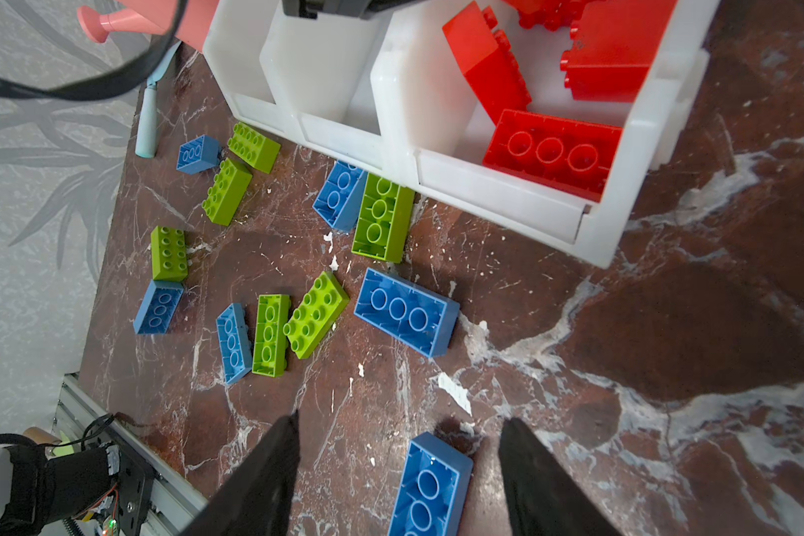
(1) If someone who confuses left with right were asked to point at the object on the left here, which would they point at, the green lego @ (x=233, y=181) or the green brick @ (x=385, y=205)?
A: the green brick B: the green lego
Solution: A
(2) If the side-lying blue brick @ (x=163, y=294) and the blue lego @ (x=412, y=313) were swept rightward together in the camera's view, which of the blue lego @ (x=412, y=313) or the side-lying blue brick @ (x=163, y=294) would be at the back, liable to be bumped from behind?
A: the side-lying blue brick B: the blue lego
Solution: A
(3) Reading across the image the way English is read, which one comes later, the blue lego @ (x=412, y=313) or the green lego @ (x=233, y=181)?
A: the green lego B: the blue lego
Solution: B
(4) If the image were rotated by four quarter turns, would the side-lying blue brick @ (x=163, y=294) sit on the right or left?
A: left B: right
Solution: A
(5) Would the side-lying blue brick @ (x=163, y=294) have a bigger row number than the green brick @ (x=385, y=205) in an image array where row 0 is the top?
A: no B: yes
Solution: B
